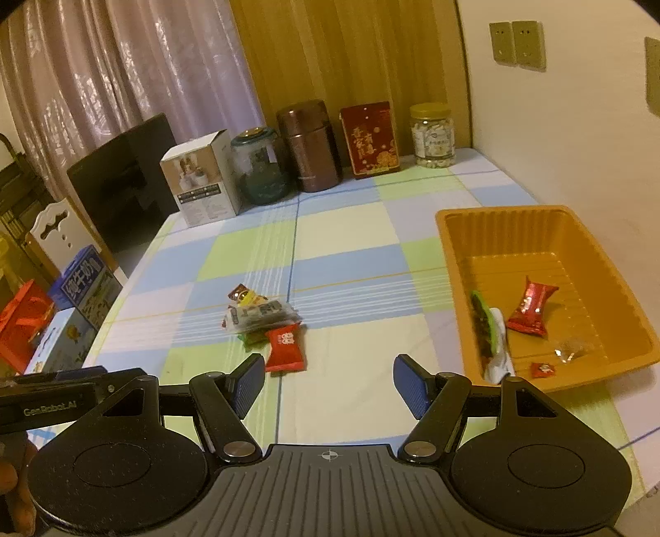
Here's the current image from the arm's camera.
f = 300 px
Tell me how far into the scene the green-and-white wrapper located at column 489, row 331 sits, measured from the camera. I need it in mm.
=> Approximately 281 mm
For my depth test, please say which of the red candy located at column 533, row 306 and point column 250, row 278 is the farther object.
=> Point column 250, row 278
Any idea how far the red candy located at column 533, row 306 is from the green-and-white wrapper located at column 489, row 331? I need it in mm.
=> Approximately 66 mm
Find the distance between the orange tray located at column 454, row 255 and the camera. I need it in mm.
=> Approximately 324 mm
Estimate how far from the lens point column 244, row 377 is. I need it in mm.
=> Approximately 102 mm
